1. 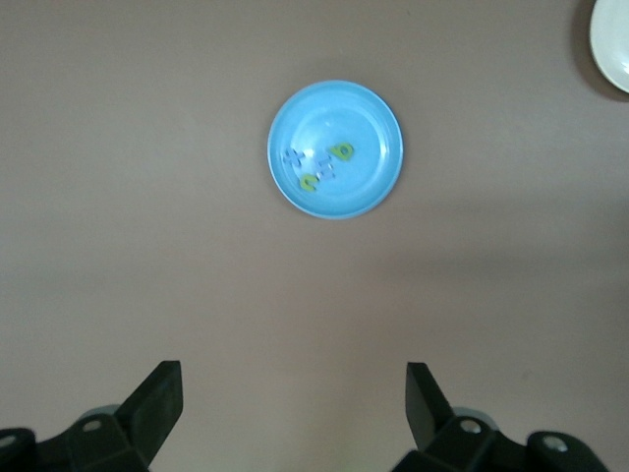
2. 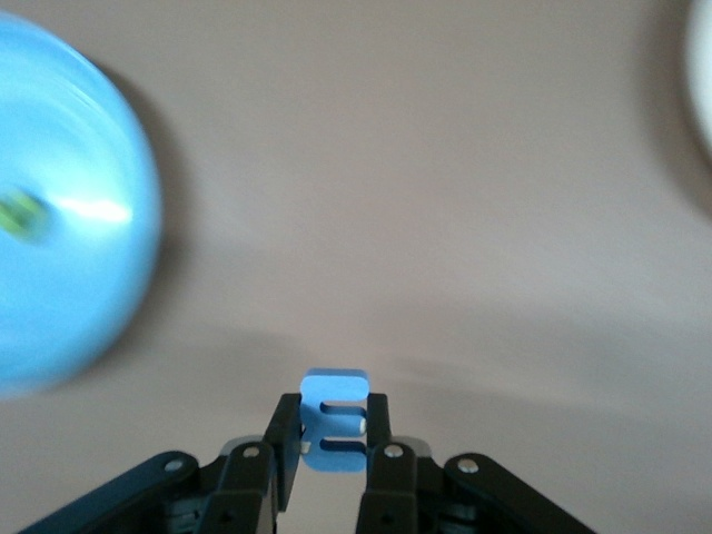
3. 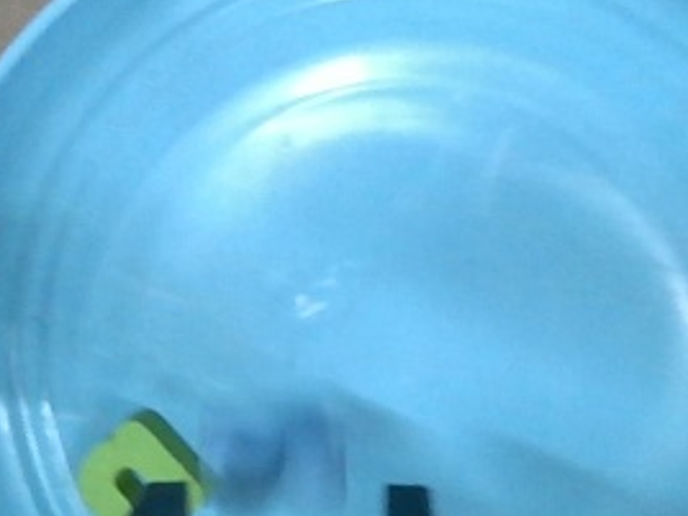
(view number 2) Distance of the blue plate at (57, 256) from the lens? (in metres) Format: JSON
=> {"value_m": 0.239}
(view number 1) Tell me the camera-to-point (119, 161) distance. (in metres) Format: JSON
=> {"value_m": 0.607}
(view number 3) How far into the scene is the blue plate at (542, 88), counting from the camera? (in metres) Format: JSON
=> {"value_m": 0.190}
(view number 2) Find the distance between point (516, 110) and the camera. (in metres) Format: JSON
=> {"value_m": 0.237}
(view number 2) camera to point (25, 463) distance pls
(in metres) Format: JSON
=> {"value_m": 0.246}
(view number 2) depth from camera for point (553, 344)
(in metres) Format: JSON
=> {"value_m": 0.236}
